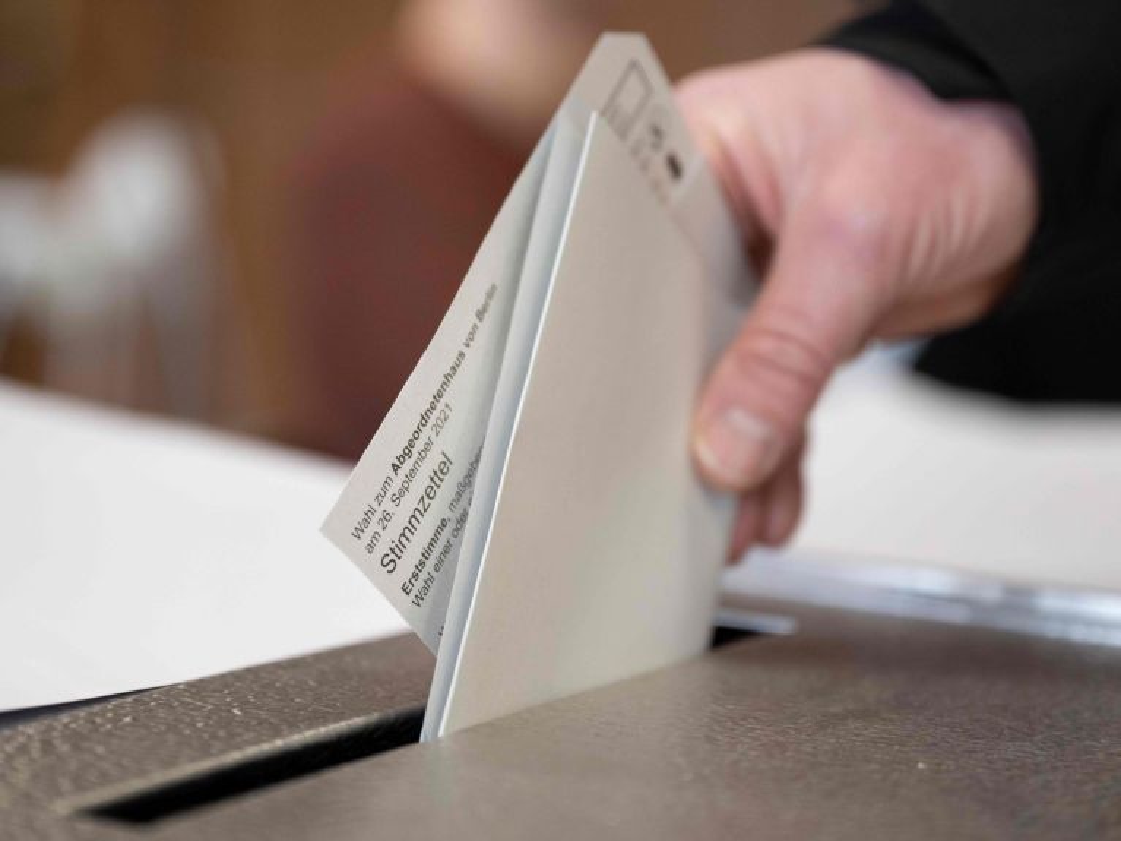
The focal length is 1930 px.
(1) In this picture, how far from the camera is the folded ballot paper at pixel [563, 416]?
Solution: around 0.494 m
(2) What is the Euclidean distance between the folded ballot paper at pixel [563, 416] and the ballot box slot at pixel [260, 770]?
Solution: around 0.118 m
